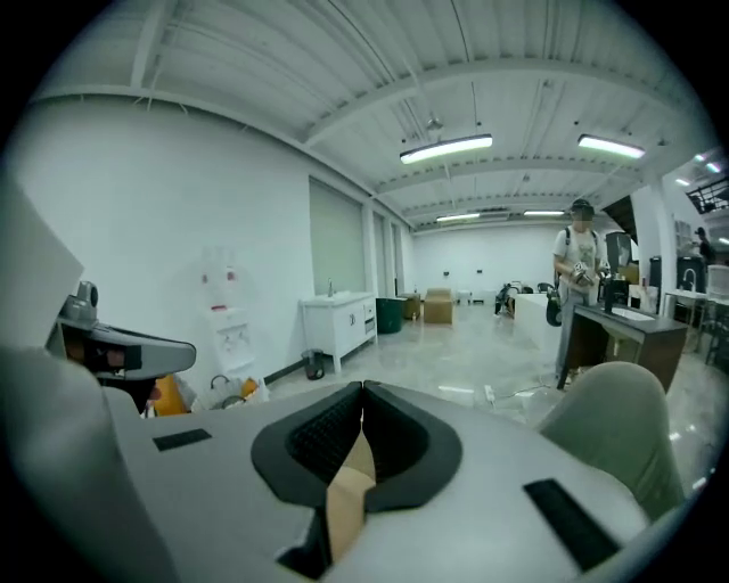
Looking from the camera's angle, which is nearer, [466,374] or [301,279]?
[466,374]

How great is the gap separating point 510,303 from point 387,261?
10.102ft

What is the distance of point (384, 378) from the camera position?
63.98 inches

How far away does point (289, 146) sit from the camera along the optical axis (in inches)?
64.89

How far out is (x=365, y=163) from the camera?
2392 millimetres

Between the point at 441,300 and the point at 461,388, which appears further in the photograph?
the point at 441,300

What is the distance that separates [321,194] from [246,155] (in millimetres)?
1285

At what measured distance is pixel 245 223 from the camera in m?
1.35

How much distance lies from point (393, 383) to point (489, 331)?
2.12m

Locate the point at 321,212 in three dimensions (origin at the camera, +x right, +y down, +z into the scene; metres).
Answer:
(-0.645, -1.290, 2.407)

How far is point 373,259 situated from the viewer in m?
3.49

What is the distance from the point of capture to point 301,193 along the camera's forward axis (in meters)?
1.89

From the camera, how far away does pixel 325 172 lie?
222.7cm

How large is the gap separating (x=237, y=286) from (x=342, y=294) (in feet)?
4.82

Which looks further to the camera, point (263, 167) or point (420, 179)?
point (420, 179)

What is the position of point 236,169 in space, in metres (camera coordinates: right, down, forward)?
(-1.217, -1.223, 1.181)

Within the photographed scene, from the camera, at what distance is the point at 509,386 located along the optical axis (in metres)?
1.15
